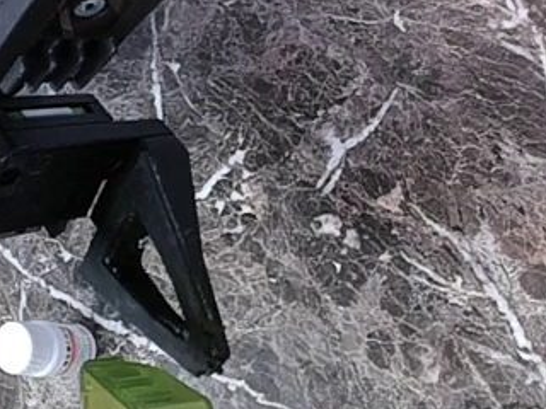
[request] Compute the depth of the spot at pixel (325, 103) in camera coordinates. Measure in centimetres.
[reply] 32.3 centimetres.
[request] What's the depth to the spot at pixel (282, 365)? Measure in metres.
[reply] 0.298 metres.
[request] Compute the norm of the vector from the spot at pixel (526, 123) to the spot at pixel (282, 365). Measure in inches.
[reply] 7.0 inches.
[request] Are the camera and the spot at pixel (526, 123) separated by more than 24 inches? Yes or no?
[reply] No.
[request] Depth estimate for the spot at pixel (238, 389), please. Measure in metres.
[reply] 0.302 metres.
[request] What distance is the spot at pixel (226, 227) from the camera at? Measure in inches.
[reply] 12.8 inches.
